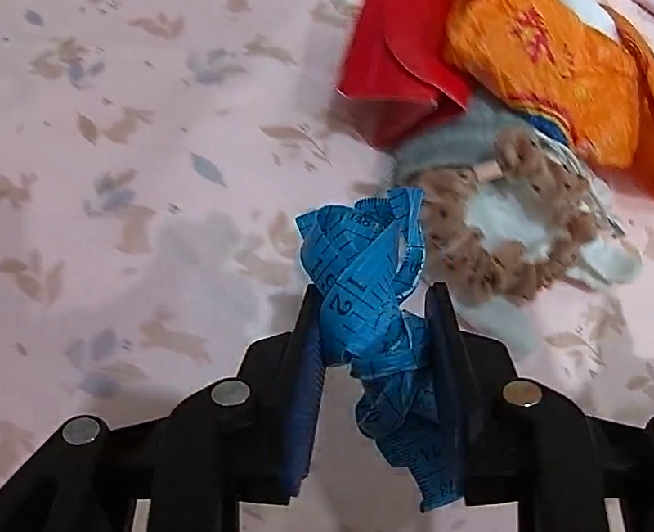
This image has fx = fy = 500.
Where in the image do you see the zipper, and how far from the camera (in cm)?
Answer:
I'd need a view that shows the zipper, and this one doesn't.
Point to a crumpled blue measuring tape.
Answer:
(x=365, y=274)
Guess how far pixel (x=349, y=202) is from the lens.
Answer:
~22.2 centimetres
Give the pixel coordinates of the pink floral tablecloth.
Answer:
(x=46, y=166)
Depth estimate for the red packet, please.
Answer:
~20.4 centimetres
